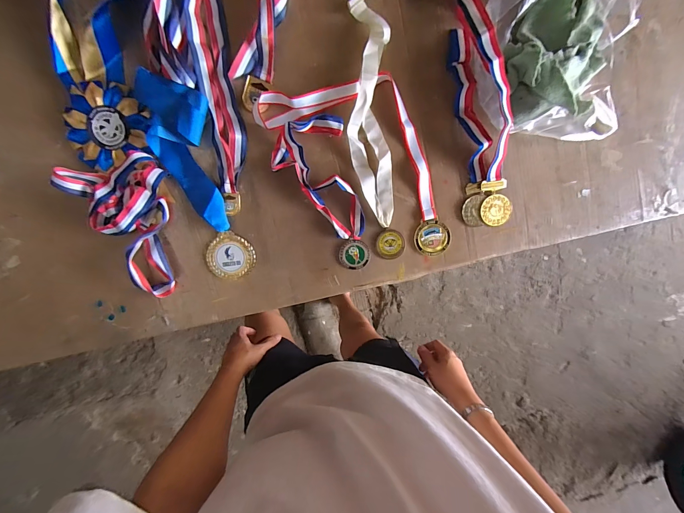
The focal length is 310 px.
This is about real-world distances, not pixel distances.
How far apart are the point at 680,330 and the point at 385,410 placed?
1777mm

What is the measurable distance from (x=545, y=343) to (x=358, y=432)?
137.1 centimetres

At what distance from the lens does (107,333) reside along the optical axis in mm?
516

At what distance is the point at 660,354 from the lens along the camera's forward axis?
1.407 metres

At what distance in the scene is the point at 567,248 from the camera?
1.303 metres

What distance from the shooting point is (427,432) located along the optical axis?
320mm

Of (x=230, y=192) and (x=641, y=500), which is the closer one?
(x=230, y=192)

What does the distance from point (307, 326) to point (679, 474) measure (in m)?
1.855

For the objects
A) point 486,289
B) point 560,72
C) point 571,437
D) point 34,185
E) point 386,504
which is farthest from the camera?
point 571,437

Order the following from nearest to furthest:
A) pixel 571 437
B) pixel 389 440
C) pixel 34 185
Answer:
pixel 389 440, pixel 34 185, pixel 571 437

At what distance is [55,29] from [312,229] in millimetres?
439

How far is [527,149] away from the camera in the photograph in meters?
0.494

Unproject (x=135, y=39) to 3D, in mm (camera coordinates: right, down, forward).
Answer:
(-285, -300, 431)

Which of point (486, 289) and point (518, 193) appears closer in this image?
point (518, 193)

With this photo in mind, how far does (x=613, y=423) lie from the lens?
1.435 metres

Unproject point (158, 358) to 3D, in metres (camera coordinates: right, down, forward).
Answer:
(-0.765, 0.424, 1.300)

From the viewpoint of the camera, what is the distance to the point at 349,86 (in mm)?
457

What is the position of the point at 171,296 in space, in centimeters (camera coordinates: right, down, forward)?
(-27.6, 6.4, 50.5)

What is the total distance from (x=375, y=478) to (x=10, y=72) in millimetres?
703

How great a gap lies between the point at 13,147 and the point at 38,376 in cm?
122.6

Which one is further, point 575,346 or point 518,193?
point 575,346

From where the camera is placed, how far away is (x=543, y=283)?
4.366ft

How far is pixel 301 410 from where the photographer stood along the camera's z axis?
43.1 cm
